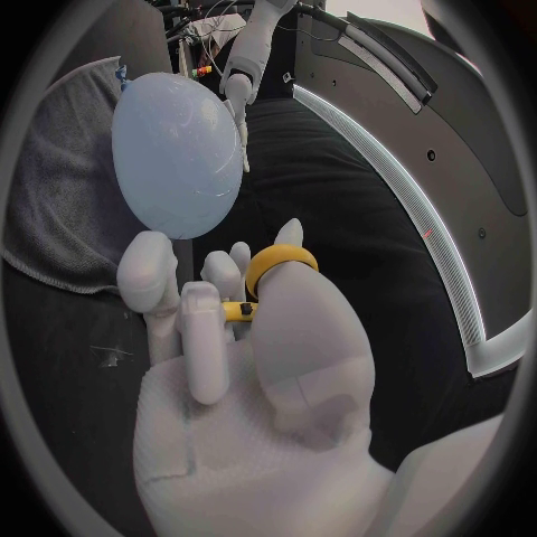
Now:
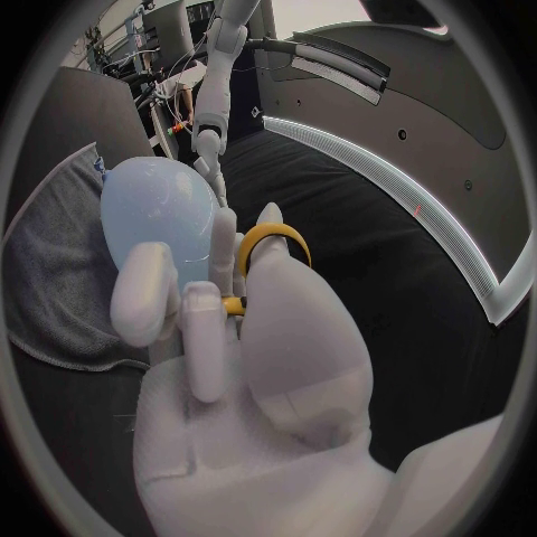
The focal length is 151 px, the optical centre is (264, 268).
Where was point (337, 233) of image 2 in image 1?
[346, 224]
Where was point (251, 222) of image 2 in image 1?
[262, 184]
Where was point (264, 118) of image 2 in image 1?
[295, 86]
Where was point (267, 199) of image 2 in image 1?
[283, 168]
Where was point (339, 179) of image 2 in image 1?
[359, 173]
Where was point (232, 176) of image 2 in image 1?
[252, 133]
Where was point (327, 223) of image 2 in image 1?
[338, 210]
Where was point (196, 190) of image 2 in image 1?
[222, 121]
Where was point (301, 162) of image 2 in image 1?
[324, 143]
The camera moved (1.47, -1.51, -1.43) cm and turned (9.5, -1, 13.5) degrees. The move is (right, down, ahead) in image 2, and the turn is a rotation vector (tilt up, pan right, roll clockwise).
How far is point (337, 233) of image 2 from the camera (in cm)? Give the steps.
Match in image 1: (346, 224)
Lens distortion: too large to triangulate
Depth by eye ≈ 100.1 cm
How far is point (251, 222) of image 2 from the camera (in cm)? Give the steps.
Match in image 1: (262, 184)
Lens distortion: too large to triangulate
Depth by eye ≈ 113.2 cm
